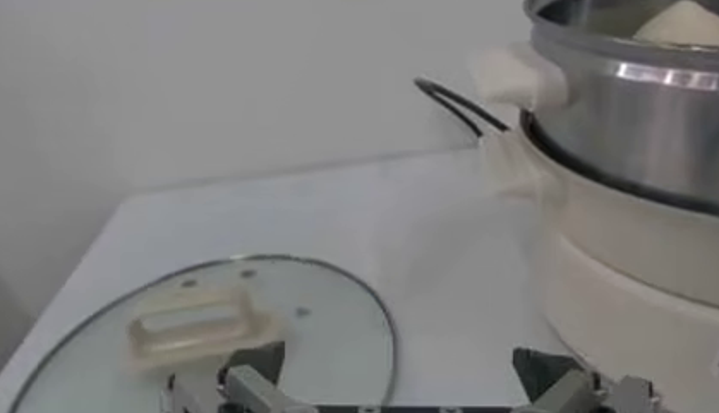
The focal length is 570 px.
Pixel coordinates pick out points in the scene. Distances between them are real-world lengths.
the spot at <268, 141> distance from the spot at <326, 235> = 17.7 centimetres
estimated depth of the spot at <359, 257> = 53.0 centimetres
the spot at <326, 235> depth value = 57.0 centimetres
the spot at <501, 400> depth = 36.4 centimetres
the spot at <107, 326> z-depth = 47.8 centimetres
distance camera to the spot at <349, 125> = 68.2 centimetres
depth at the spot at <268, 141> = 68.7 centimetres
